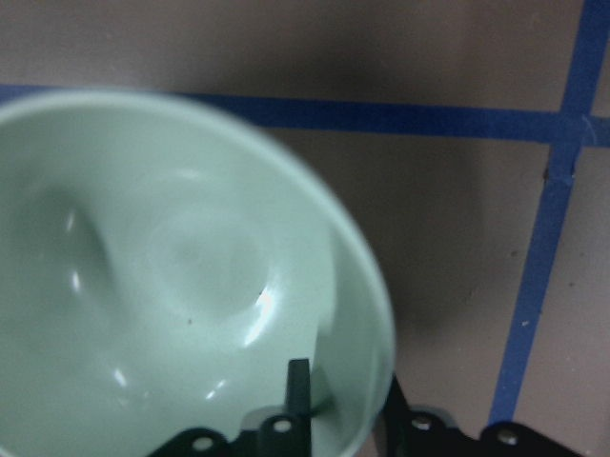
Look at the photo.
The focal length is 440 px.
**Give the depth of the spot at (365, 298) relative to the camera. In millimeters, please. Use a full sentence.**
The z-distance from the camera to the spot at (365, 298) is 148 millimeters.

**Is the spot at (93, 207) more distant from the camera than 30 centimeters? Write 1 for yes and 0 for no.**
0

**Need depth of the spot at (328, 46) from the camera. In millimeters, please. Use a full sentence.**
From where the picture was taken, the spot at (328, 46) is about 145 millimeters away.

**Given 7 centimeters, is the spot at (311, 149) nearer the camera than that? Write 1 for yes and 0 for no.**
0

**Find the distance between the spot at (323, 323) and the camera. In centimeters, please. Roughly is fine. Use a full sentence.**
The spot at (323, 323) has a depth from the camera of 16 centimeters.

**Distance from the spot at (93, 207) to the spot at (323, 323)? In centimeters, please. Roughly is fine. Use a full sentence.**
The distance separating the spot at (323, 323) and the spot at (93, 207) is roughly 9 centimeters.

